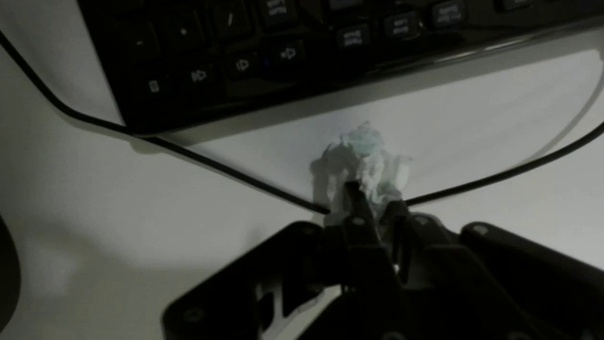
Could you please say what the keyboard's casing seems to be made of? It seems to be made of plastic.
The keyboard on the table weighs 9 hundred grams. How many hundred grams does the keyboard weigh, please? The keyboard weighs 9 hundred grams.
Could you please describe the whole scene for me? A dark gripper reaches in from the bottom of the view towards a small, crumpled, whitish item with a pale blue-green patch, lying on a light surface. A black keyboard sits along the top, and a black cable runs across the surface. The lighting is dim, and part of a dark rounded object shows at the left edge.
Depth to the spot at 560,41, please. 0.162 meters
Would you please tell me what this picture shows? It shows a dark gripper at a small crumpled whitish item on a pale surface, with a black cable and part of a black keyboard nearby.
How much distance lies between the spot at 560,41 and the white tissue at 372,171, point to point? 0.105 meters
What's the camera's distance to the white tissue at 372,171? 0.160 meters
